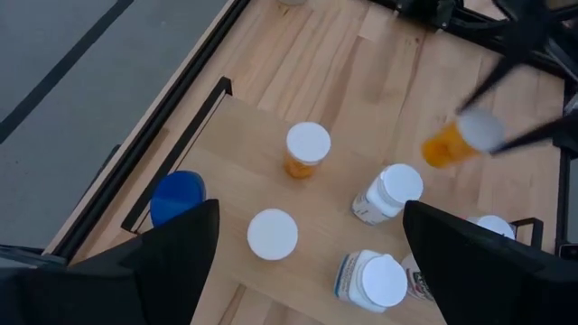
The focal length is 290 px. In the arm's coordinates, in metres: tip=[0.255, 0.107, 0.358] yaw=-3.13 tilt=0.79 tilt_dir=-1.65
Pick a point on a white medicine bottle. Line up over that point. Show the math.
White medicine bottle: at (396, 188)
Going straight down, the gripper lands at: (283, 270)
Error right in the picture ≈ 0.102 m
Error up in the picture ≈ 0.069 m
Picture right, in the arm's axes = (cos(yaw), sin(yaw)) = (cos(-3.13), sin(-3.13)) = (-1.000, -0.012)
Picture up, in the arm's axes = (-sin(yaw), cos(yaw)) = (0.012, -1.000)
Move = error right · picture right + error up · picture up = 0.102 · (-1.000, -0.012) + 0.069 · (0.012, -1.000) = (-0.101, -0.070) m
Target = tip + move = (0.255, 0.107) + (-0.101, -0.070) = (0.154, 0.037) m
Length of the move = √((-0.101)² + (-0.070)²) = 0.123 m
Lined up before the move (within 0.02 m)? 0.123 ≥ 0.02, so no
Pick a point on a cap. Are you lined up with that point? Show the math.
Cap: at (272, 231)
Going straight down, the gripper lands at: (283, 270)
Error right in the picture ≈ -0.015 m
Error up in the picture ≈ 0.027 m
Picture right, in the arm's axes = (cos(yaw), sin(yaw)) = (cos(-3.13), sin(-3.13)) = (-1.000, -0.012)
Picture up, in the arm's axes = (-sin(yaw), cos(yaw)) = (0.012, -1.000)
Move = error right · picture right + error up · picture up = -0.015 · (-1.000, -0.012) + 0.027 · (0.012, -1.000) = (0.015, -0.027) m
Target = tip + move = (0.255, 0.107) + (0.015, -0.027) = (0.270, 0.080) m
Length of the move = √(0.015² + (-0.027)²) = 0.031 m
Lined up (within 0.02 m)? 0.031 ≥ 0.02, so no
